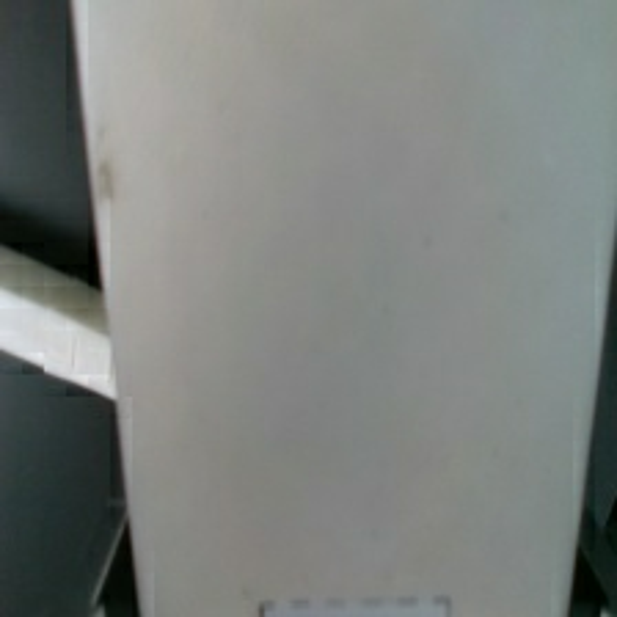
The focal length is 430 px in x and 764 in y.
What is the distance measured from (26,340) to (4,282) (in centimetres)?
2.1

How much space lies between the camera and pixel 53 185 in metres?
0.246

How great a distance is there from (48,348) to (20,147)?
64 millimetres

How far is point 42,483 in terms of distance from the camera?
0.924 ft

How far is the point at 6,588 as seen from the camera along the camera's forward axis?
29.6 centimetres

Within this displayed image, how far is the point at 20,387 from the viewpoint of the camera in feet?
0.881

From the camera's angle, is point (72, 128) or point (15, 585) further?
point (15, 585)

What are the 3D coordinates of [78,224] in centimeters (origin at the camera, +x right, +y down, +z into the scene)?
(-13.5, -2.6, 25.1)

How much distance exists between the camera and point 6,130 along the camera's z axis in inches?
9.42

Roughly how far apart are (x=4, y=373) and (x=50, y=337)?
0.152 feet

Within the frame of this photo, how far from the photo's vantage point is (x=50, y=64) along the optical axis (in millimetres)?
234

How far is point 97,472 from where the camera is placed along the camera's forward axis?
282 mm

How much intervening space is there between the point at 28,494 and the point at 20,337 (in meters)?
0.072

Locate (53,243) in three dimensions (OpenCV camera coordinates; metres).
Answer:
(-0.150, -0.019, 0.252)

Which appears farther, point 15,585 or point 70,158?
point 15,585

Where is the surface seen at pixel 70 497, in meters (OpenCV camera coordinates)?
(-0.158, 0.071, 0.285)

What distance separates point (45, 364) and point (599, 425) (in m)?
0.348

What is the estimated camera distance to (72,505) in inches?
11.25

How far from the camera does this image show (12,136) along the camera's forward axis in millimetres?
240

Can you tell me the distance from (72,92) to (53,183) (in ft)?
0.105
